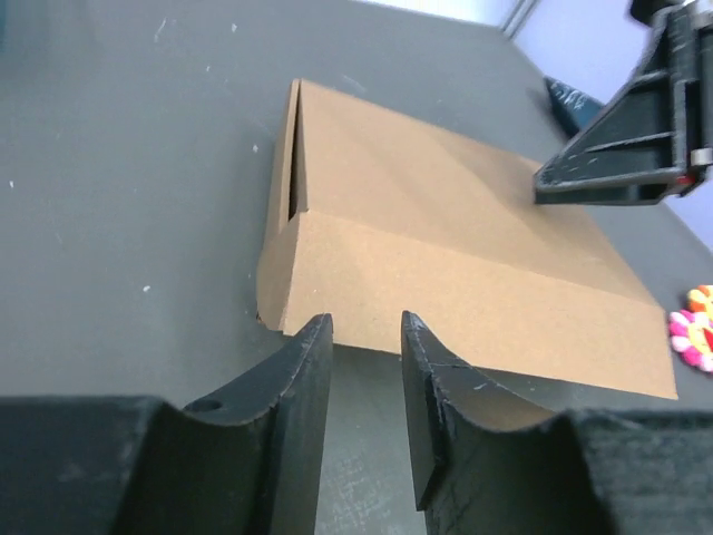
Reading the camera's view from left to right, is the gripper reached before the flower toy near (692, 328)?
yes
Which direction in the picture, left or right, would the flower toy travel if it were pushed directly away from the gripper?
right
